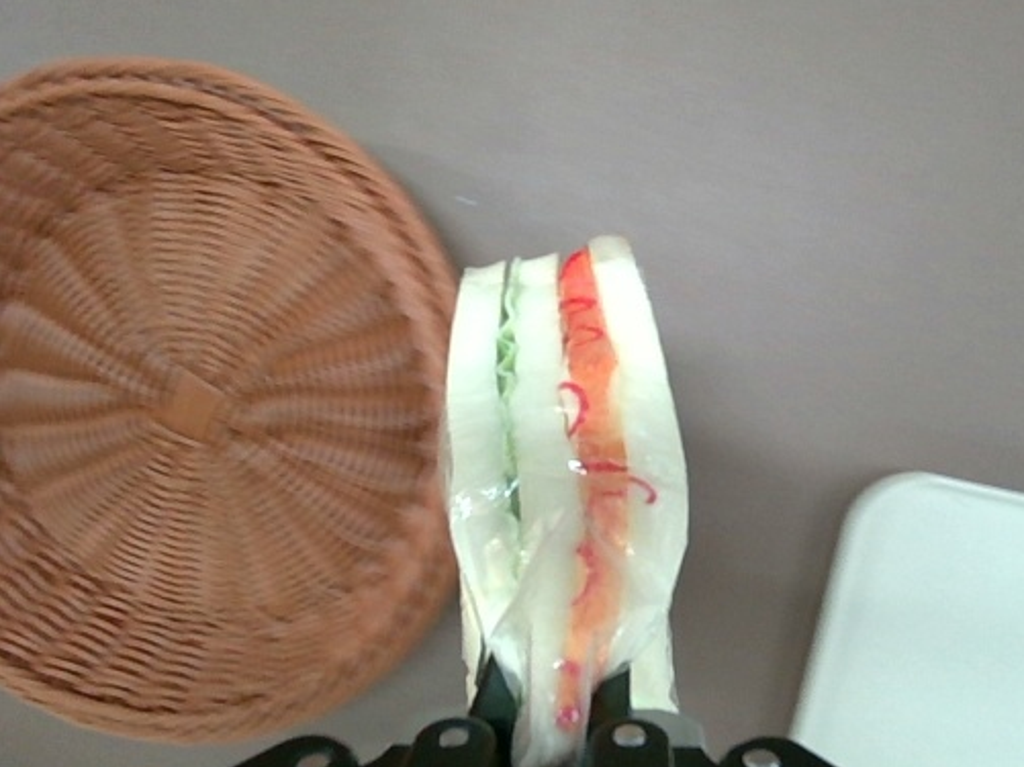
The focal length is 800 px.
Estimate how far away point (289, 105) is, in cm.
31.2
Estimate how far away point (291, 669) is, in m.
0.365
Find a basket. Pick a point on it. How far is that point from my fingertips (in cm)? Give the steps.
Where the fingertips would meet: at (566, 674), depth ≈ 16.3 cm
Basket: at (207, 295), depth ≈ 36.8 cm
Ahead = object depth − fingertip depth = 36.8 − 16.3 = 20.5 cm
Right of the fingertips ≈ -18.3 cm
Down from the fingertips ≈ -11.0 cm
Total distance = √(ahead² + right² + down²) = √(20.5² + (-18.3)² + (-11.0)²) = 29.6 cm
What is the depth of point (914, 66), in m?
0.354
